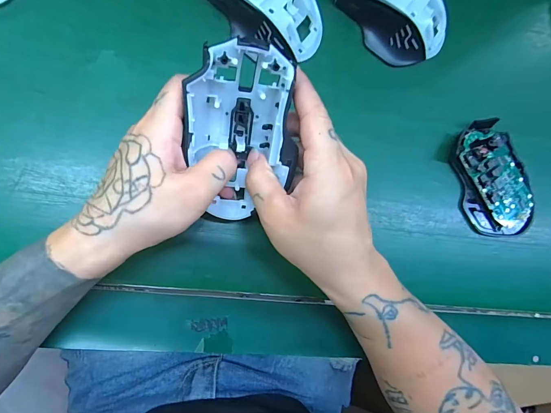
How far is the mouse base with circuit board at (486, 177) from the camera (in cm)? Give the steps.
Opposite edges: (477, 120), (505, 236)
Real size ≈ 11.4 cm
Size in the image = √((505 - 477)² + (236 - 120)²) = 119 px
Focal length ≈ 320 px
Distance from the camera = focal length × real size / size in the image = 320 × 11.4 / 119 = 30.7 cm
